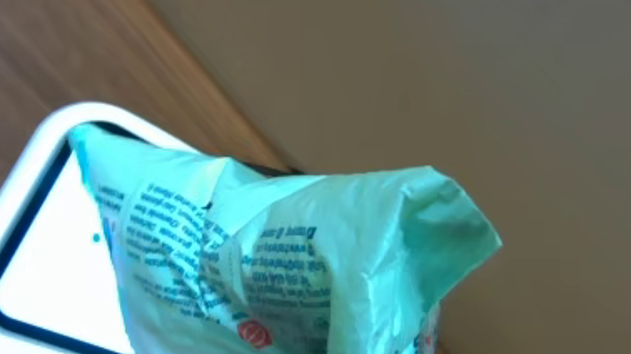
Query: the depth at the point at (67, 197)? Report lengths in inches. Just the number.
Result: 8.1
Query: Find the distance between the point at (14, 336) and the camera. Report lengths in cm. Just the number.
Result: 19.5
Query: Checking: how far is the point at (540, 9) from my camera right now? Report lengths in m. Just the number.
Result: 0.238
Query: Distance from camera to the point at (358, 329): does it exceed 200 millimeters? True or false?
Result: false
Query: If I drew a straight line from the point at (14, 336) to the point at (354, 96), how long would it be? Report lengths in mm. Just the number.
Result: 208
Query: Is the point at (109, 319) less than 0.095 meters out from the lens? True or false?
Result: false
